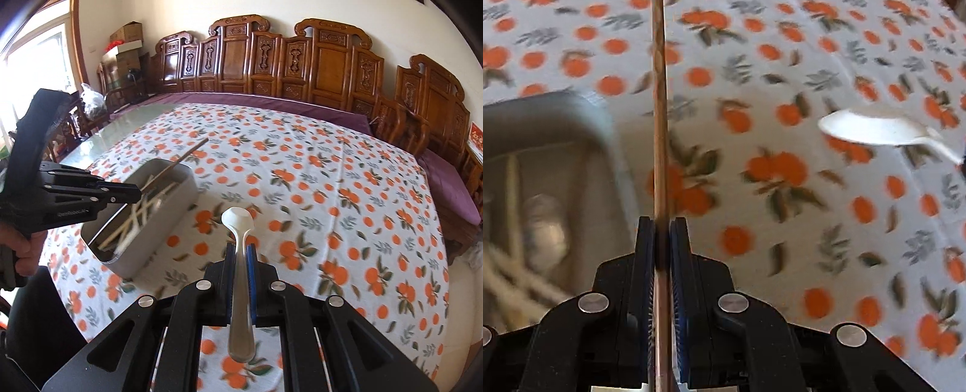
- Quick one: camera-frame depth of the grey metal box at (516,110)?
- roughly 19.8 cm
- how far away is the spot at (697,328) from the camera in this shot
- roughly 8.1 cm
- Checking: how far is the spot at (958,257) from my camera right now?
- roughly 27.1 cm
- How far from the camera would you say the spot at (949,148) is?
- roughly 16.0 cm
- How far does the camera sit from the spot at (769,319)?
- roughly 8.2 cm
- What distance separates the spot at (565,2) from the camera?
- roughly 30.7 cm
